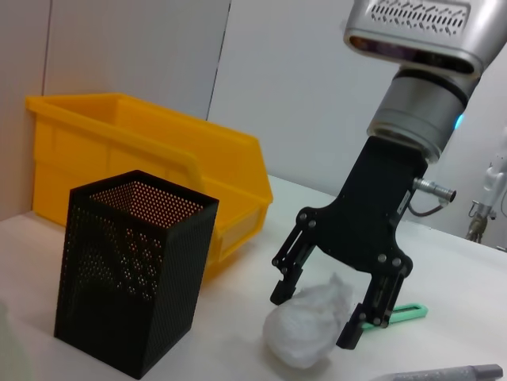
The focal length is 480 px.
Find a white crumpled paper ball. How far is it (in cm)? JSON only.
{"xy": [309, 329], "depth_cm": 33.6}
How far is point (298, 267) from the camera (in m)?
0.368
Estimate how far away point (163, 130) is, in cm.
55.1
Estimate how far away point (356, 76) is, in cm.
76.6
